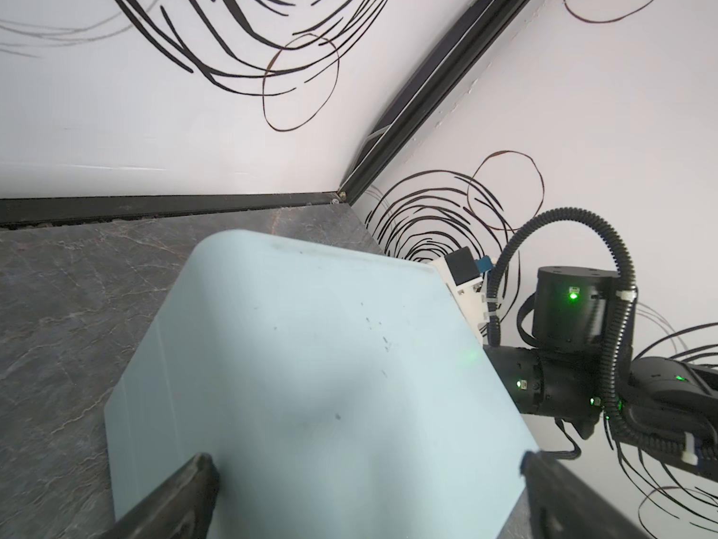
- hand move to the pale blue shell at column 310, row 367 (metres; count right and up and forward as positive): -0.019, 0.019, 0.018
